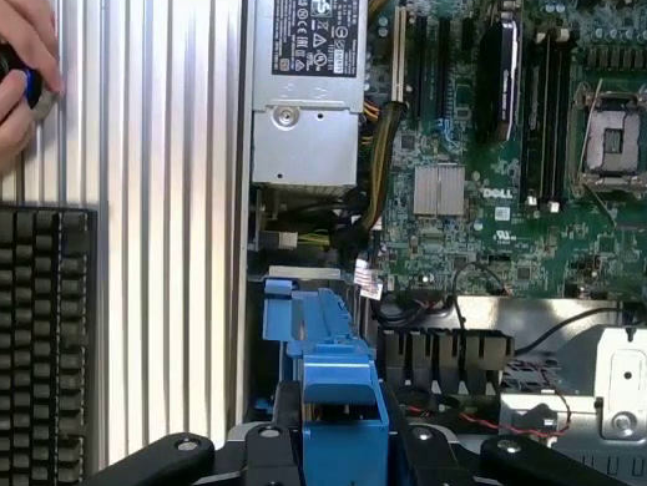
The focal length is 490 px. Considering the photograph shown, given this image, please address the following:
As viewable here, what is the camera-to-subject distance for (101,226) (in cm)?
45.9

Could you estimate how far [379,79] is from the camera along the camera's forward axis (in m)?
0.440

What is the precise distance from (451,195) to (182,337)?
0.935 feet

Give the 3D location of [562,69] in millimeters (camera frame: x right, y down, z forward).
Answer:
(210, -153, 441)

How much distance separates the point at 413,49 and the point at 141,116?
258 mm

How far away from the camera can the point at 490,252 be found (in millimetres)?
452

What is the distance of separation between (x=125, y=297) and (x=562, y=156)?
42.4 cm

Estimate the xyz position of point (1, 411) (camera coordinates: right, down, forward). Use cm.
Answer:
(-29.7, 15.6, 43.2)

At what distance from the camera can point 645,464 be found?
1.253ft

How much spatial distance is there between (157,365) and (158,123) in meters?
0.234

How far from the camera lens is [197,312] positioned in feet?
1.539

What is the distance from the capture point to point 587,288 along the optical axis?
0.454 meters

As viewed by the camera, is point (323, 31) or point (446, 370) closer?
point (323, 31)

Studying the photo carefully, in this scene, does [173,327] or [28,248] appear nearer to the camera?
[28,248]

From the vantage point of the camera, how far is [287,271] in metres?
0.308

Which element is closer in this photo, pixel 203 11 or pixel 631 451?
pixel 631 451

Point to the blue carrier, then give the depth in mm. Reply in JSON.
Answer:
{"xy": [337, 421], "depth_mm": 115}

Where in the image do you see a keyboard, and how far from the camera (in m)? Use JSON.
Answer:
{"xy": [19, 340], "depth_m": 0.424}

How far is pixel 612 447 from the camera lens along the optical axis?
1.247 ft
